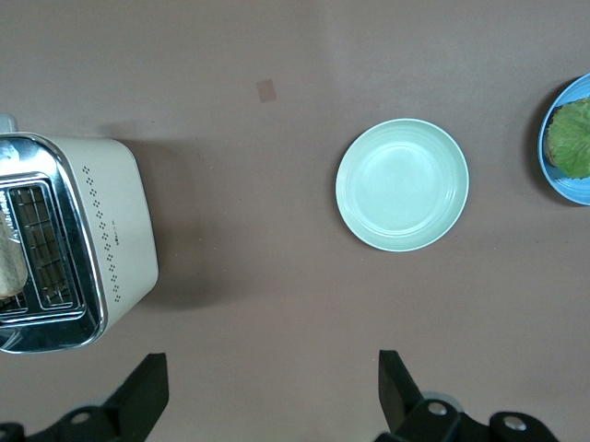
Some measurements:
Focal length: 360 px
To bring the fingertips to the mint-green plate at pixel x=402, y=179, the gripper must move 169 millimeters right, 98 millimeters up and 393 millimeters forward.
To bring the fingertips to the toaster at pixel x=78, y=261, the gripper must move 233 millimeters left, 1 millimeter up and 230 millimeters forward.
